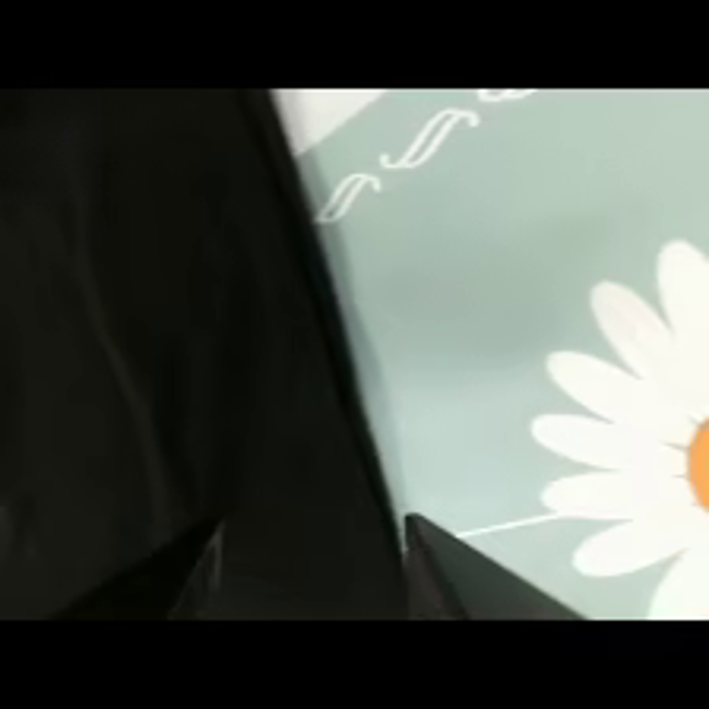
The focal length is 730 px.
1. Point column 140, row 422 and point column 314, row 394: which is further from the camera? Use a full sentence.
Measured from the camera, the farther of point column 140, row 422 and point column 314, row 394 is point column 140, row 422.
2. Estimate how far point column 140, row 422 lies from point column 172, row 128 in the physical scene. Use a full sentence.
The distance of point column 172, row 128 from point column 140, row 422 is about 12.0 centimeters.
3. How far is point column 318, row 590 from where the picture was taken? Use a full sentence.
Relative to the camera, point column 318, row 590 sits at a depth of 28.5 centimeters.
4. What's the distance between point column 568, row 511 and point column 181, row 422? Use a full sentence.
The 3D distance between point column 568, row 511 and point column 181, row 422 comes to 15.4 centimeters.
